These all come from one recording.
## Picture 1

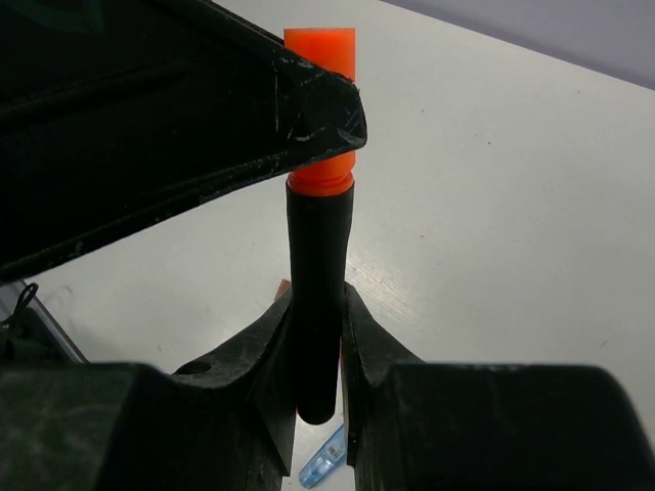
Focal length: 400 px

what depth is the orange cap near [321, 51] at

Roughly 7.7 centimetres.

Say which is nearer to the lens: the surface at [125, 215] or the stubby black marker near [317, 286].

The surface at [125, 215].

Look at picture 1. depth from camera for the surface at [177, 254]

Roughly 57.6 centimetres.

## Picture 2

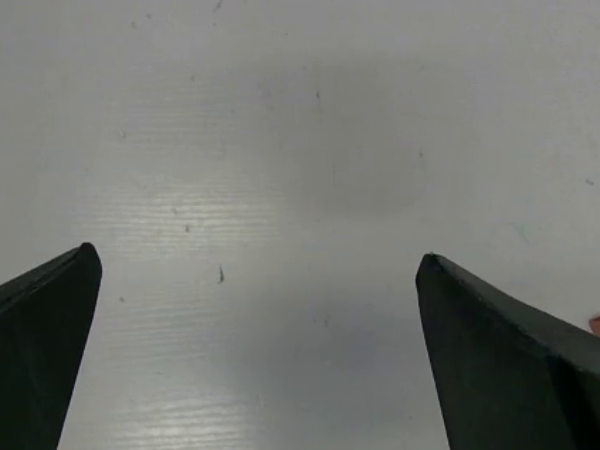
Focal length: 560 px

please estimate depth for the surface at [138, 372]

Roughly 38.0 centimetres.

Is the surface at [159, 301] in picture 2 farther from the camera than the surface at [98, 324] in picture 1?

Nope.

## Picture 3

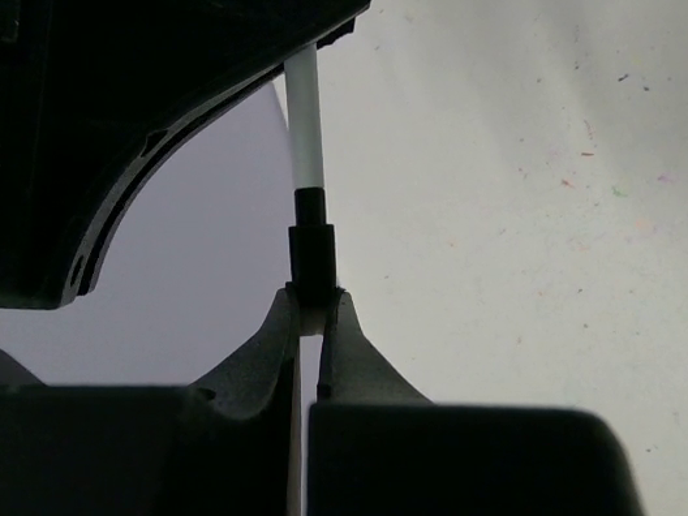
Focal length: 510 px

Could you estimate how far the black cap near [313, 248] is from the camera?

Roughly 14.2 centimetres.

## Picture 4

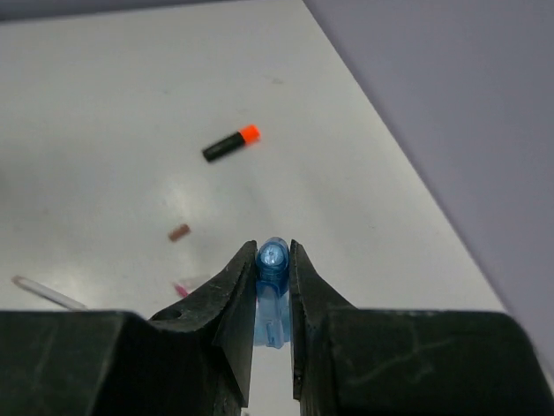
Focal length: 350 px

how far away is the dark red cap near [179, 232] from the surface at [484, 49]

Roughly 51.7 centimetres.

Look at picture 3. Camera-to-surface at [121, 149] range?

Roughly 10.9 centimetres.

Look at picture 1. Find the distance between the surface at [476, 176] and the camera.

Roughly 49.4 centimetres.

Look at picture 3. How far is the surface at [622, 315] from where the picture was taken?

Roughly 33.7 centimetres.

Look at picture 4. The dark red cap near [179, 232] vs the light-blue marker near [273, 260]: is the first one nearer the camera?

Nope.

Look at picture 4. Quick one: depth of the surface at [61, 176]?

Roughly 52.5 centimetres.

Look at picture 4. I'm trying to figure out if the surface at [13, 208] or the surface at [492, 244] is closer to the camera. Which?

The surface at [13, 208].

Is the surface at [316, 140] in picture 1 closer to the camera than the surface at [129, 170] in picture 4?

Yep.

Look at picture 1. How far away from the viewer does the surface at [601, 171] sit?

Roughly 45.6 centimetres.

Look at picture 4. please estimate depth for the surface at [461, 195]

Roughly 59.7 centimetres.

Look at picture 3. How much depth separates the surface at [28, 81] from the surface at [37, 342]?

Roughly 52.6 centimetres.

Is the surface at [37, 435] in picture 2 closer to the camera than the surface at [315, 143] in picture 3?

Yep.

